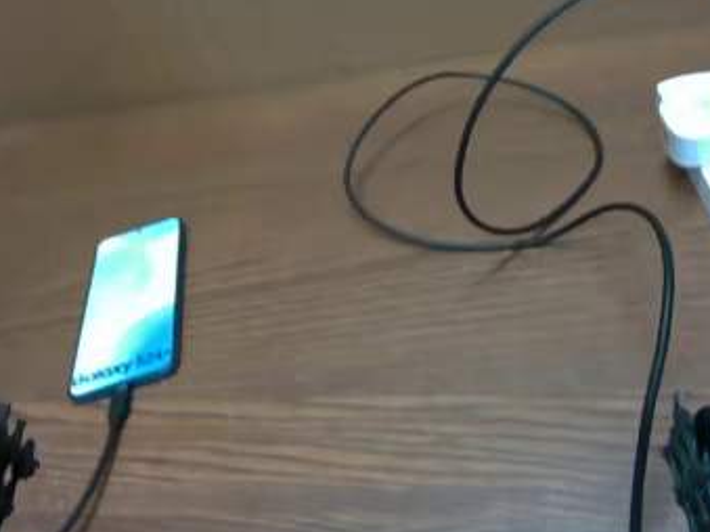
side offset from the fingertips to the phone - left: 15 cm
jaw tips to the phone forward along the gripper's axis - 29 cm
